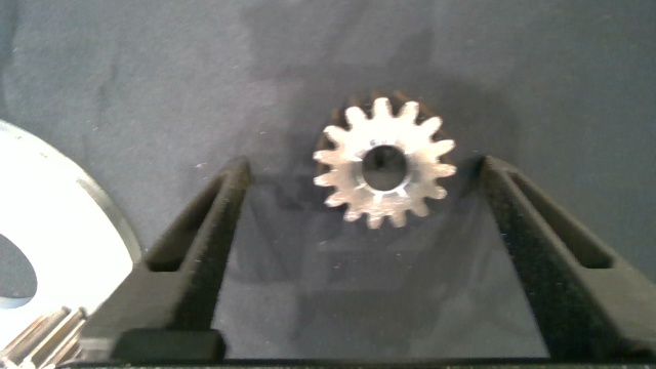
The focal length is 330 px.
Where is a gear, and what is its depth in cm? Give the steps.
Location: (387, 134)
Edge pixels: (321, 162), (440, 162)
Size in pixels = 440 - 321 = 119 px
True size ≈ 4.1 cm
Distance from the camera = focal length · true size / size in pixels = 330 · 4.1 / 119 = 11.4 cm
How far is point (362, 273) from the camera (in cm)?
14.9
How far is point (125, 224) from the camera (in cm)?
14.1
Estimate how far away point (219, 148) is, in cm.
12.8
